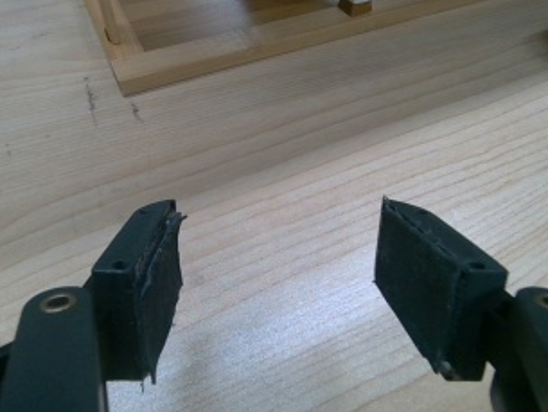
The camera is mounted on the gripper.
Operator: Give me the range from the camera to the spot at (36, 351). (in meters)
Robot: 0.053 m.
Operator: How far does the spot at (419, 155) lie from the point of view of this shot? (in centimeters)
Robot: 19.2 cm.
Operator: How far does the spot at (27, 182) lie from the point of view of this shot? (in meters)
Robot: 0.165 m.
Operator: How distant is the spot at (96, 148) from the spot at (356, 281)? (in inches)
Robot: 5.2 in.
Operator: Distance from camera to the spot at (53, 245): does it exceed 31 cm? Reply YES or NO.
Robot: NO.
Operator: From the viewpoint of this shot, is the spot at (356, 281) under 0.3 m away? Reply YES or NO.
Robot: YES.
